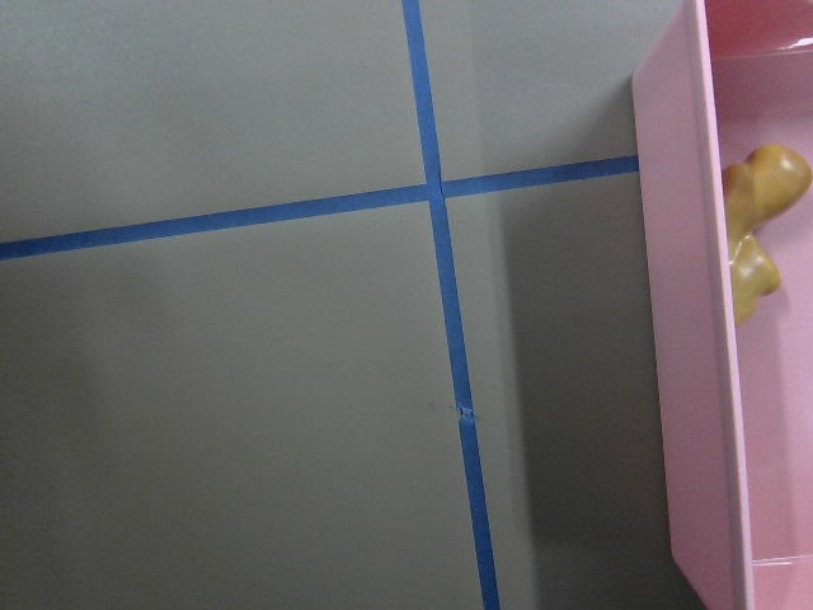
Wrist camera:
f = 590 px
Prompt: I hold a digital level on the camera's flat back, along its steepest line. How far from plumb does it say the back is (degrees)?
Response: 88

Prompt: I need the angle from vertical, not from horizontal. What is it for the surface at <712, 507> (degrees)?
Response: 6

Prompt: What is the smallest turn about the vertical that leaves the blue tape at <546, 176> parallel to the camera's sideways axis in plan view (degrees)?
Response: 8

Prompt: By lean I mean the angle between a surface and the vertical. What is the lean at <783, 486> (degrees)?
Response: 89

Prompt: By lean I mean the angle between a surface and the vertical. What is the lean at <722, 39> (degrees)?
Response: 4

